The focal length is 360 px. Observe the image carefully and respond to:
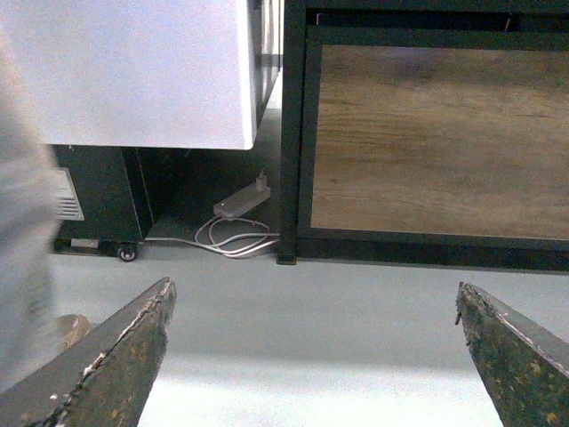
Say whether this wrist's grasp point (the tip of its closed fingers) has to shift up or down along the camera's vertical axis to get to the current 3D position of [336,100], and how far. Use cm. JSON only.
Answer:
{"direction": "up", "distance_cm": 25.9}

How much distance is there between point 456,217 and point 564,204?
0.794 feet

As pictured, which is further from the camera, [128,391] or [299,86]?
[299,86]

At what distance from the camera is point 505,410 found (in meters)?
0.081

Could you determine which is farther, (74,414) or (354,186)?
(354,186)

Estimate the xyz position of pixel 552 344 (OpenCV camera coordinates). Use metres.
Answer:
(0.055, 0.026, 0.072)

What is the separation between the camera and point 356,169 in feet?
2.604

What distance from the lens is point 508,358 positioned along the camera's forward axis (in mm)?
80

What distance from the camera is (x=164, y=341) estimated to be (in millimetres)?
93

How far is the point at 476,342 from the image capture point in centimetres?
9.0

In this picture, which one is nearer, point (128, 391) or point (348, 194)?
point (128, 391)

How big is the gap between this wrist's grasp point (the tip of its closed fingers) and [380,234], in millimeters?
818

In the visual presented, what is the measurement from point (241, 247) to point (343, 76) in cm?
50.3

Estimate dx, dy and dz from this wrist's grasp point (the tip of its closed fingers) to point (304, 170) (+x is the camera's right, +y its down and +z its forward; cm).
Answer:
(3.7, -12.6, 68.7)

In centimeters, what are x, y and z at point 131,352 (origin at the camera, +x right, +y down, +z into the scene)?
(-3.3, 2.9, 7.6)

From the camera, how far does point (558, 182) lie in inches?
30.90

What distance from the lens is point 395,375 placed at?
27.01 inches

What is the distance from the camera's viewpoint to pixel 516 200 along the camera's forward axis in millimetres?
812

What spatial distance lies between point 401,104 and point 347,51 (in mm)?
152

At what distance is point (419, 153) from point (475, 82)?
16.8cm

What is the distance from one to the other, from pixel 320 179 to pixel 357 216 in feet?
0.452

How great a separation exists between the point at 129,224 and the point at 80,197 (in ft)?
0.425

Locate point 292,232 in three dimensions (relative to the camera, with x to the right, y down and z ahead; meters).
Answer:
(0.023, 0.038, 0.888)

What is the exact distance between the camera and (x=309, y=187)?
0.811m

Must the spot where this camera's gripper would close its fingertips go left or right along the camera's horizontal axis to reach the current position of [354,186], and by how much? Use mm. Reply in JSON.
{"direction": "right", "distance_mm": 153}
